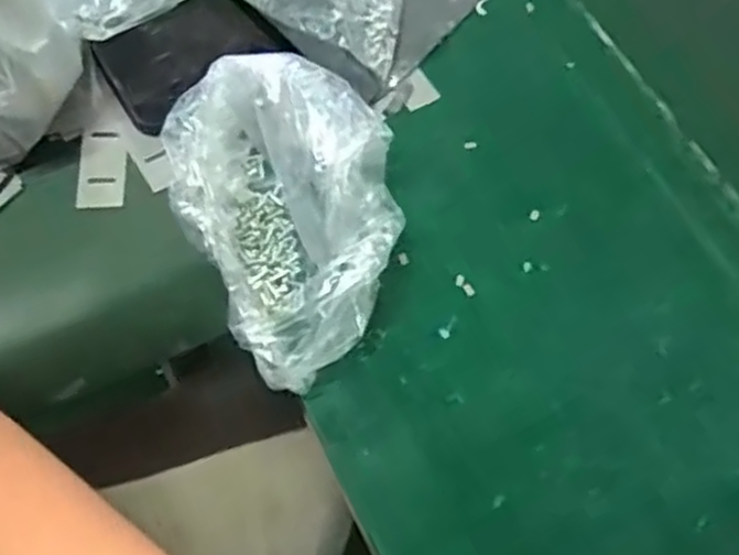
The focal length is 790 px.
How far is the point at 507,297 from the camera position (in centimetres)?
44.7

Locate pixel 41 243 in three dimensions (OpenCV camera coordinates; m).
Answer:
(-0.175, -0.018, 0.408)

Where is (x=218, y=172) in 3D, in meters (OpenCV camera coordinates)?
(-0.081, -0.057, 0.415)

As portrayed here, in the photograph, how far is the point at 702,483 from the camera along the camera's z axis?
42.1 centimetres

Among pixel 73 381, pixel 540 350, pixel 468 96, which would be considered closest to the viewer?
pixel 73 381

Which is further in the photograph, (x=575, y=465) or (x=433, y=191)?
(x=433, y=191)

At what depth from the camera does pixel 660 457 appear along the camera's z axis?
424 millimetres

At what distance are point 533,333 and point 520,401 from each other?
39 mm

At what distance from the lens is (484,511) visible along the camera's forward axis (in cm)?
39.8

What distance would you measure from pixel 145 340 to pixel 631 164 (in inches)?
11.88

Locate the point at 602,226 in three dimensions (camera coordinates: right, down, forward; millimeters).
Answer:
(133, -31, 474)

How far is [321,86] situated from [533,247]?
15.3cm

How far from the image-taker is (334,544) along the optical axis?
565 mm

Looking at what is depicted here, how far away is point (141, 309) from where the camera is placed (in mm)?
407

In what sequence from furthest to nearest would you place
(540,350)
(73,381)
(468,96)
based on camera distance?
(468,96) → (540,350) → (73,381)

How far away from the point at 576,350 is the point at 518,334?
0.032 m

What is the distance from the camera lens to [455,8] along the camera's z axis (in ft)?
1.684

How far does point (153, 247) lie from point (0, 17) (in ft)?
0.459

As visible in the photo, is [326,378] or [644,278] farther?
[644,278]

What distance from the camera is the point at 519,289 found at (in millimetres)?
450

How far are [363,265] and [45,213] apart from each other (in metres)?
0.173

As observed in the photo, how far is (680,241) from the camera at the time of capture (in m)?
0.479
